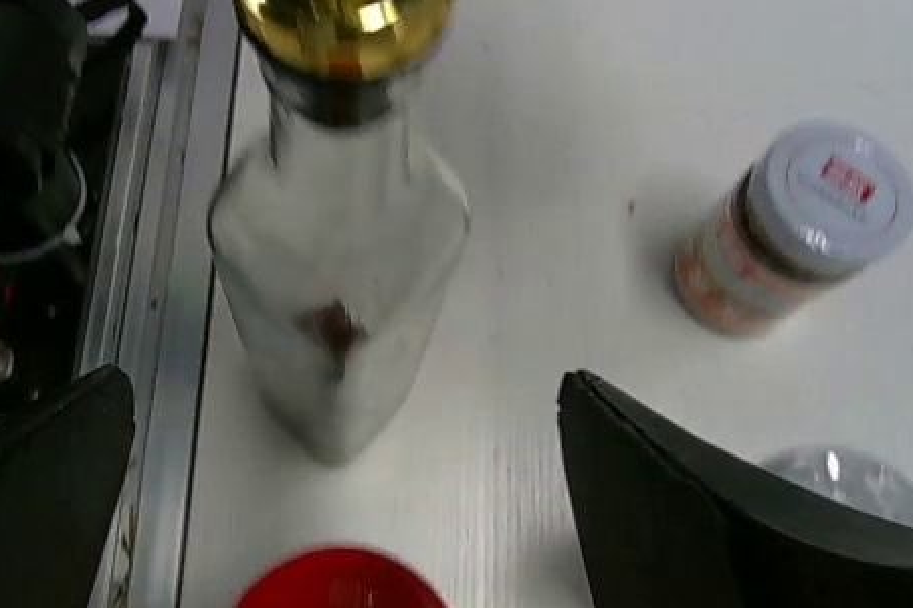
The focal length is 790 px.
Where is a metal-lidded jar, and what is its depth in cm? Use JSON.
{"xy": [825, 207], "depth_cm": 30.2}
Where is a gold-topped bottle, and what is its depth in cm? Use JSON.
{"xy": [340, 217], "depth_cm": 17.9}
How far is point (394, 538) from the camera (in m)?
0.341
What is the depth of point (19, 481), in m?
0.103
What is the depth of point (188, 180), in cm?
40.7
